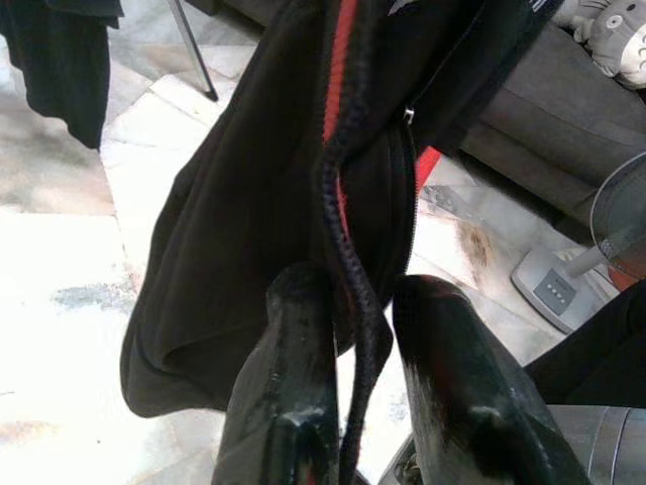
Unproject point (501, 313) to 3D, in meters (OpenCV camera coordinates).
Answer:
(0.464, 0.187, 1.091)

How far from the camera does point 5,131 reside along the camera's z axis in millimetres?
850

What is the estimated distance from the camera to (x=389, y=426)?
78.6cm

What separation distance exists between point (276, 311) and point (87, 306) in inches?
29.87

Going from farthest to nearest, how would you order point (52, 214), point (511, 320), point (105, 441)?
point (511, 320) → point (52, 214) → point (105, 441)

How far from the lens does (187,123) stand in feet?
3.467

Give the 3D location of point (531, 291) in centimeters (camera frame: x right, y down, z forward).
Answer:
(56.6, 13.3, 113.2)

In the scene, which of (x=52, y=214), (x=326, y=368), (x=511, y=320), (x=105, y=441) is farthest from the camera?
(x=511, y=320)

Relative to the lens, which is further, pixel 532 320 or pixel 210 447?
pixel 532 320

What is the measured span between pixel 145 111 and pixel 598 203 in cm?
113.9

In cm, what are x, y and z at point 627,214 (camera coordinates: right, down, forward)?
(69.8, -6.8, 94.7)

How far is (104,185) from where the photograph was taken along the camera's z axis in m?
0.861

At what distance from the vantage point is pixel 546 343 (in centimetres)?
108.9

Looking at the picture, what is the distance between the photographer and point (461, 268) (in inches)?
44.94

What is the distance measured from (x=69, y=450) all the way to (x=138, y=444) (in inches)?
3.58

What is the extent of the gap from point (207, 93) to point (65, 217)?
0.544 metres

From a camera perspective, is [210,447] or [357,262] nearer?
[357,262]

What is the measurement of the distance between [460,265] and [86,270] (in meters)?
0.911

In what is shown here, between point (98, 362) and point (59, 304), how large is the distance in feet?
0.415

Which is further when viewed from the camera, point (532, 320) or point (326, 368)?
point (532, 320)

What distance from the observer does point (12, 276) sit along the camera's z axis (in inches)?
27.20

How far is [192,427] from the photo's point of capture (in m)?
0.657

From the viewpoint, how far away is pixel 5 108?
34.74 inches
